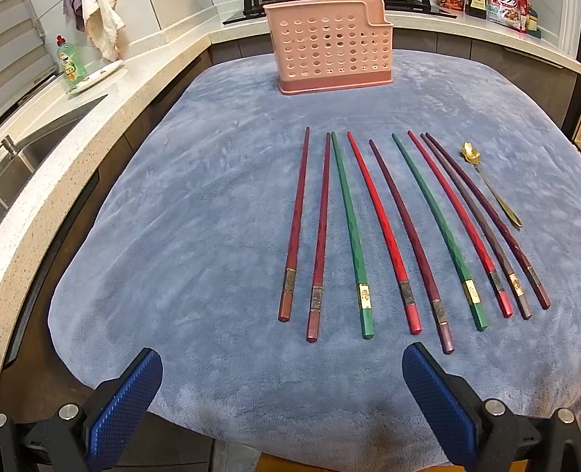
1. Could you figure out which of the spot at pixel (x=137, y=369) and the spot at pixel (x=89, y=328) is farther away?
The spot at pixel (x=89, y=328).
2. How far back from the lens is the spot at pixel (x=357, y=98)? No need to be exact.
40 cm.
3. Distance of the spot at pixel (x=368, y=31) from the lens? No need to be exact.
35 cm.
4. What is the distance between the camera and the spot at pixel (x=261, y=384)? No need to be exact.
18 cm.
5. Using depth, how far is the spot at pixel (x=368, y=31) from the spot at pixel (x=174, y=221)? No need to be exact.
38 cm.
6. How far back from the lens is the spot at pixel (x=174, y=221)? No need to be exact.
28 cm.
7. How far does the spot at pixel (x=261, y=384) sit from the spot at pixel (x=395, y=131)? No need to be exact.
31 cm.
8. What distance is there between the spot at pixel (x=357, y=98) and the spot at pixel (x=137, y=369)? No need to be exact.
43 cm.
